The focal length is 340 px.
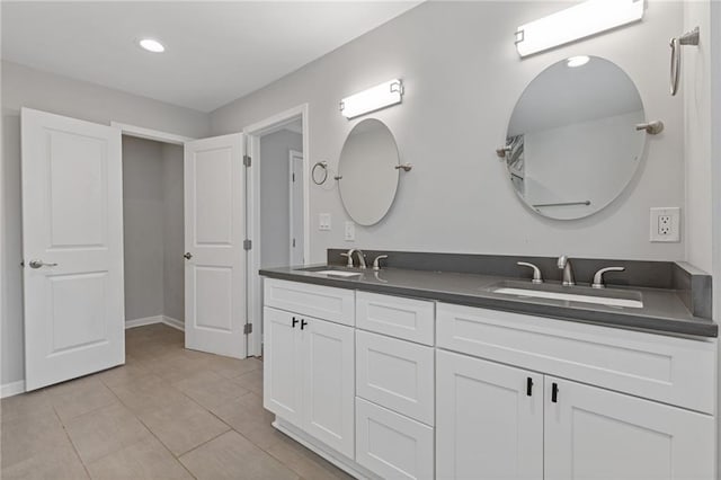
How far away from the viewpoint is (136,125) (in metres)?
3.14

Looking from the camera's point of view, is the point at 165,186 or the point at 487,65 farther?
the point at 165,186

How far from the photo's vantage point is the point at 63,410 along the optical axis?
2.20m

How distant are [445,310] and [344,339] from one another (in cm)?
54

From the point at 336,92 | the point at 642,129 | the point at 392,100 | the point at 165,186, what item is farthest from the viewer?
the point at 165,186

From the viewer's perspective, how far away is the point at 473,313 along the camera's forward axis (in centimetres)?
116

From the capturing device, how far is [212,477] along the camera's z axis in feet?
5.12

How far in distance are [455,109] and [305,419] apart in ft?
5.88

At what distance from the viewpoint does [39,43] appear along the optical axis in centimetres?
229

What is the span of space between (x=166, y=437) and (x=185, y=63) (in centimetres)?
258

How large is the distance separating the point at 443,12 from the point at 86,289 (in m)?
3.29

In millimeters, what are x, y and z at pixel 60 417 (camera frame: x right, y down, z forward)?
(-1881, 1112, 2113)

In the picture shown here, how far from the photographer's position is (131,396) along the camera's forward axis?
2.38 m

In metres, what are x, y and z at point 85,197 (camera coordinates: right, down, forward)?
(-2.23, -0.34, 2.73)

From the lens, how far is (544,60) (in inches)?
60.1

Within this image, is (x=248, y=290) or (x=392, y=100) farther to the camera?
(x=248, y=290)

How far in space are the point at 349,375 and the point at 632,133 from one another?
1.53 m

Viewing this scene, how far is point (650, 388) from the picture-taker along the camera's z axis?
857 millimetres

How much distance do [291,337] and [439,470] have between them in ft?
3.02

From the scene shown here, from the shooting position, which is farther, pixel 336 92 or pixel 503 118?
pixel 336 92

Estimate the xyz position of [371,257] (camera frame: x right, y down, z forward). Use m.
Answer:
(0.07, 0.11, 2.20)

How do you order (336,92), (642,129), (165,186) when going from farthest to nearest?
(165,186) → (336,92) → (642,129)

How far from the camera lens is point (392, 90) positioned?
2.04 meters
